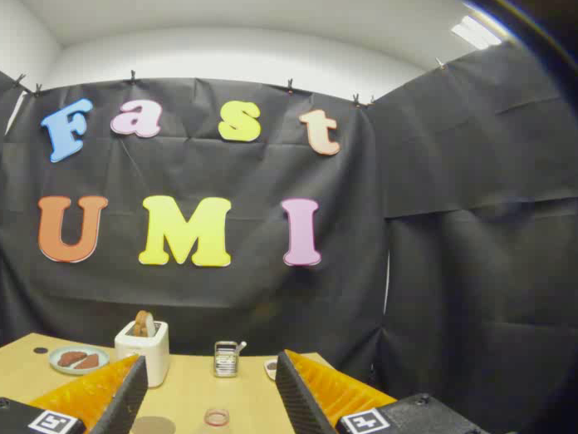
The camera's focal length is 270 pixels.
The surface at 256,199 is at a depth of 1.086 meters.
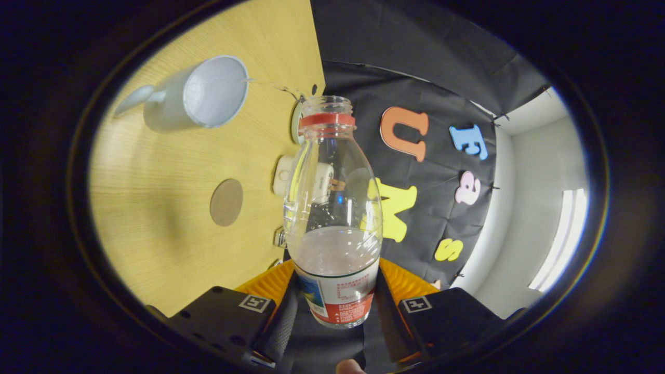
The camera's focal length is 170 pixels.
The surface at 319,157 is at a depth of 0.091 meters.
